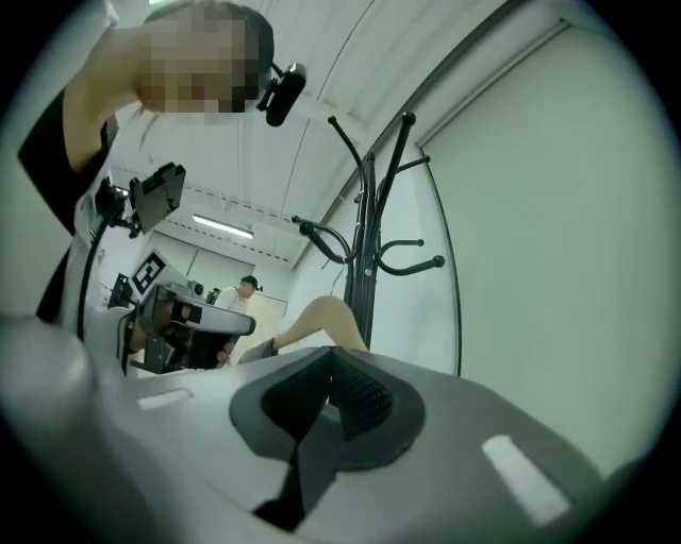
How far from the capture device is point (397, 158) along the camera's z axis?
0.671 feet

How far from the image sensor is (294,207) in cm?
230.8

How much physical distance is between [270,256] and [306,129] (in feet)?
11.411

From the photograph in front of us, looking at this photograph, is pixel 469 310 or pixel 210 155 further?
pixel 210 155

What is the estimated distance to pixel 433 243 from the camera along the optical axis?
2.131 ft

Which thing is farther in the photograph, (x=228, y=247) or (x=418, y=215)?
(x=228, y=247)

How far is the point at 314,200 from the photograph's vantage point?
212.0cm

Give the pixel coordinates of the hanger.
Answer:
(325, 320)

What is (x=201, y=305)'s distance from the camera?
0.144 m

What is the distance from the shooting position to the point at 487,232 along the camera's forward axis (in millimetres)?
480

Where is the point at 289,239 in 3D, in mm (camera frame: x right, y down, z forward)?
(-1025, -625, 3190)

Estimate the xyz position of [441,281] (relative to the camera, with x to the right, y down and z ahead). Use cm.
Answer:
(40.3, 4.4, 57.8)

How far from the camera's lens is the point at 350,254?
0.933 ft

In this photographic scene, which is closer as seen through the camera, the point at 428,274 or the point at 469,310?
the point at 469,310

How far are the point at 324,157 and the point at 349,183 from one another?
405 mm

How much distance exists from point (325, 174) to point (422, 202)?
54.11 inches

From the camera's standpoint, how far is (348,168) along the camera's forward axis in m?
1.411

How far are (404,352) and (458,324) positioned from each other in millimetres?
250
